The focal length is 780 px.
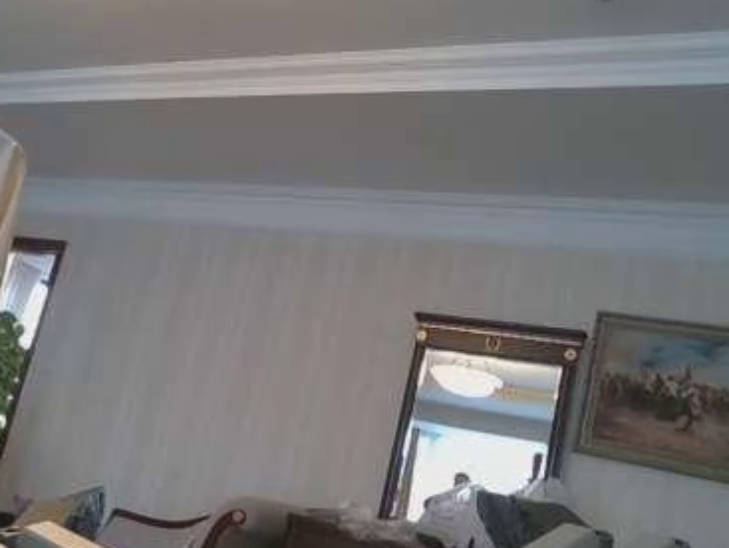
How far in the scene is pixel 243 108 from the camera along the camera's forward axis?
3.288 metres

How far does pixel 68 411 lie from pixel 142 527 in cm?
87.1

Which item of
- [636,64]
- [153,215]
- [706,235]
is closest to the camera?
[636,64]

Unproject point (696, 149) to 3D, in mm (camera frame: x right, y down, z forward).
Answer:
(1166, -436, 2980)

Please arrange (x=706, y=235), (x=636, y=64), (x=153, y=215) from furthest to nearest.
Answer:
(x=153, y=215)
(x=706, y=235)
(x=636, y=64)

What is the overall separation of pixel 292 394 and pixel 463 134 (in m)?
1.447

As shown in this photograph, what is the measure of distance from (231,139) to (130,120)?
0.493m

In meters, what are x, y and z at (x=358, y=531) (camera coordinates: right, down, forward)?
(-0.024, 0.995, 2.967)

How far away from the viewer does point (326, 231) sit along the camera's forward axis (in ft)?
13.001

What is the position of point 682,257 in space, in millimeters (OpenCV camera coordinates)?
(1281, -62, 3380)

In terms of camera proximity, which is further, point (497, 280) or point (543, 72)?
point (497, 280)

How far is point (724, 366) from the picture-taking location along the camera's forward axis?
3182 millimetres

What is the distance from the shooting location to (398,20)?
2.769m

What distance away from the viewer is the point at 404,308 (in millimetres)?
3693

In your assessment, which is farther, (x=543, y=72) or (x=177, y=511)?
(x=177, y=511)

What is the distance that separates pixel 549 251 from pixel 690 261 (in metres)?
0.552

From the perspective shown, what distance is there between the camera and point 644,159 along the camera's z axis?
122.99 inches

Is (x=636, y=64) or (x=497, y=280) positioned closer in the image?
(x=636, y=64)

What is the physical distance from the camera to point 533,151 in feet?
10.505

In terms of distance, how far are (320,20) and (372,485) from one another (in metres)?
1.953

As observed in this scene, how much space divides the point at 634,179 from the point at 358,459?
5.387ft

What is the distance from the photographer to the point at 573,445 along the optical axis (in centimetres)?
324.5

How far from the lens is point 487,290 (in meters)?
3.598
